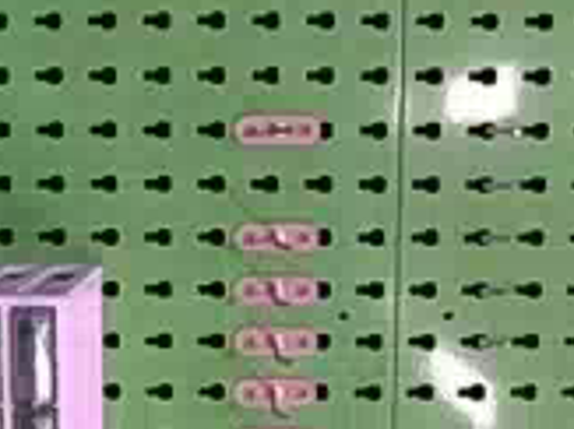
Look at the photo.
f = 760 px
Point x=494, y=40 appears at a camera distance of 28.1 in.
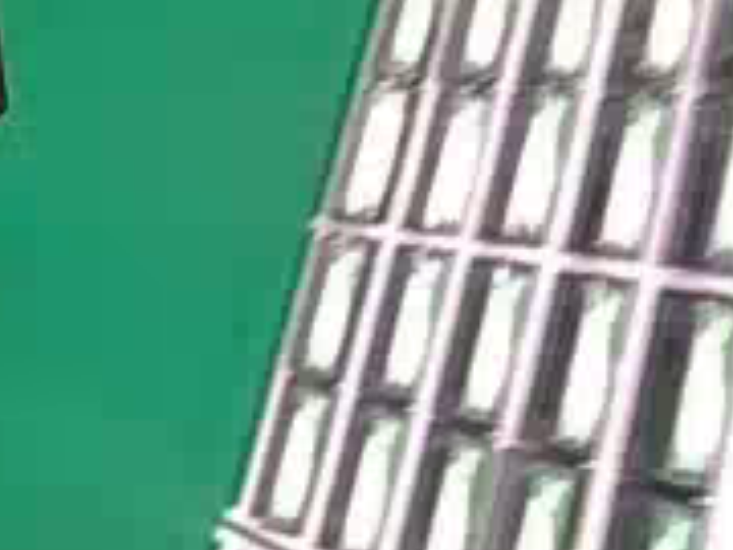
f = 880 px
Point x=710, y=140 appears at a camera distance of 15.3 in.
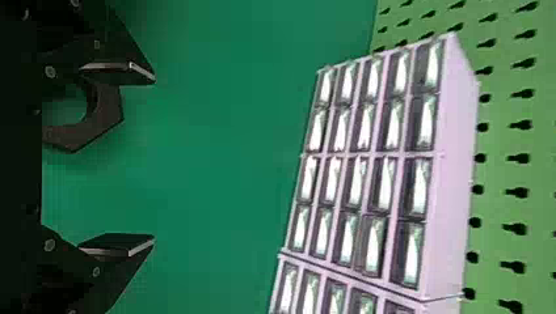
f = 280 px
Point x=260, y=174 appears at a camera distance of 17.2 in.
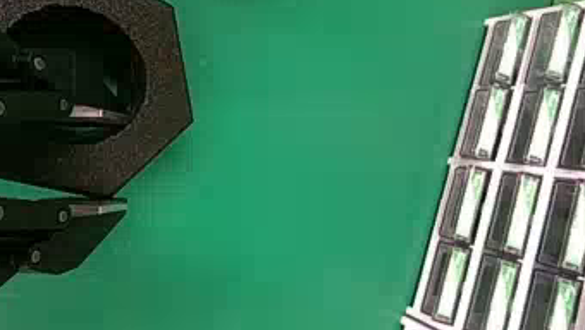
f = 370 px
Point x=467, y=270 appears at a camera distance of 13.9 in.
